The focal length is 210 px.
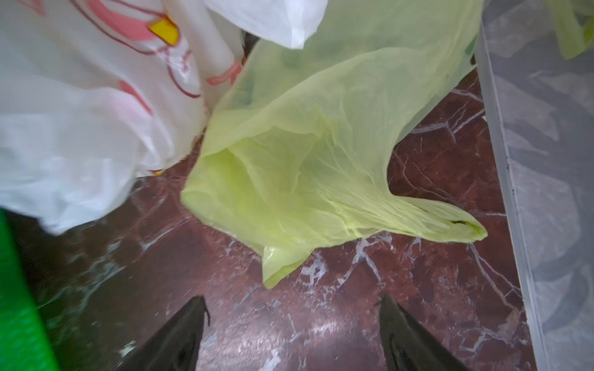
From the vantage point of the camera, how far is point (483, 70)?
235 millimetres

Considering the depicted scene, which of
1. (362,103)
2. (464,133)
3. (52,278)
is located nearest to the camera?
(362,103)

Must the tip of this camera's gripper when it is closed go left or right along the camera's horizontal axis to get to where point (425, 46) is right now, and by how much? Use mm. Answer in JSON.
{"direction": "right", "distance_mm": 84}

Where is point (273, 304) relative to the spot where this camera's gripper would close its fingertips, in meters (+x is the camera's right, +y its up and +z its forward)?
(-0.018, -0.058, 0.110)

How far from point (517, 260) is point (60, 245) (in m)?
0.465

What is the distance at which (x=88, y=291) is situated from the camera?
0.626ft

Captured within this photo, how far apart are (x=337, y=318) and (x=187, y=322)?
176 mm

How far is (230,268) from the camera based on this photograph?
0.666 ft

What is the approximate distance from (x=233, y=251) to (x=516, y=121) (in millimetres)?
350

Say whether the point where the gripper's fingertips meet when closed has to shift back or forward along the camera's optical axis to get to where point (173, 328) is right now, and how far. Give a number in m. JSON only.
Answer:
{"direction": "back", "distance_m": 0.022}

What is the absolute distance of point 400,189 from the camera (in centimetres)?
21.9

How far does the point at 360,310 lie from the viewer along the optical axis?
0.213 m

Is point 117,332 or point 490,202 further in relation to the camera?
point 490,202

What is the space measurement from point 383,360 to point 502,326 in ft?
0.451

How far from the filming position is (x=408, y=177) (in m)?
0.220

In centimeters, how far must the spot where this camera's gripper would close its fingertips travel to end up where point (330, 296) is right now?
13.3

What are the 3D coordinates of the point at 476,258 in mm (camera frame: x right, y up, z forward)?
(201, -72, 225)

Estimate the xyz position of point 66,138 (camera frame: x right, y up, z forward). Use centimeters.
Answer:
(-9.9, 2.0, 9.2)

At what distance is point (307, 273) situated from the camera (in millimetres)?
209

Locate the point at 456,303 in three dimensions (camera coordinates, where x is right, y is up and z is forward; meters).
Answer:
(0.178, -0.116, 0.222)

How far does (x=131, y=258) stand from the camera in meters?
0.195

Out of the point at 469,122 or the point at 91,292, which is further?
the point at 469,122

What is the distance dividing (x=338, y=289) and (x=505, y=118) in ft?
0.870

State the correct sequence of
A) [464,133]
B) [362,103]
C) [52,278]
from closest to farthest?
[362,103]
[52,278]
[464,133]

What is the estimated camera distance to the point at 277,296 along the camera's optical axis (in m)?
0.206

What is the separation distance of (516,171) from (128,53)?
0.371 m

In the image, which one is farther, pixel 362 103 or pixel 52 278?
pixel 52 278
